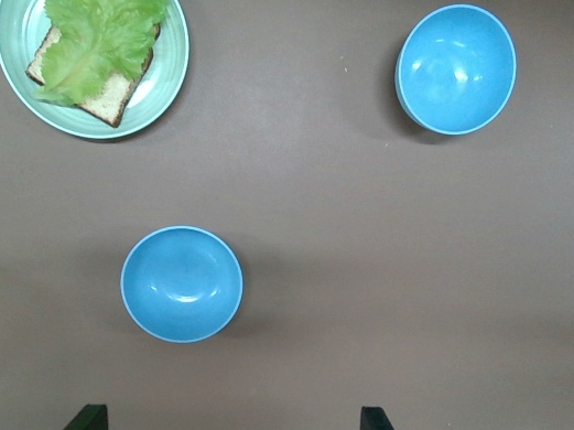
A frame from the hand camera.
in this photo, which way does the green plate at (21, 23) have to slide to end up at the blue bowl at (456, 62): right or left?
Right

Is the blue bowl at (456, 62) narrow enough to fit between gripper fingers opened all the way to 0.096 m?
No

